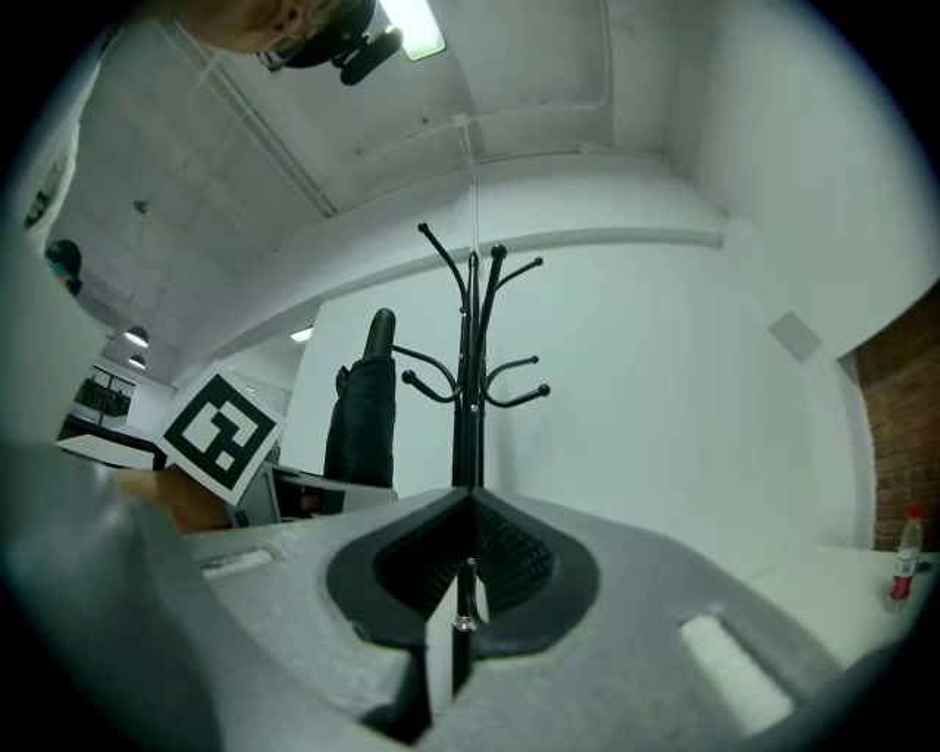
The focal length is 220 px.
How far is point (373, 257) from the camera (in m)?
1.253
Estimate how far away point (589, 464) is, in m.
0.570
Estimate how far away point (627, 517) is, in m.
0.477
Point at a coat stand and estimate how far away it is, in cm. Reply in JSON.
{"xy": [472, 366], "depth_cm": 39.8}
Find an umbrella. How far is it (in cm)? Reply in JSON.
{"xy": [364, 406], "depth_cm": 19.8}
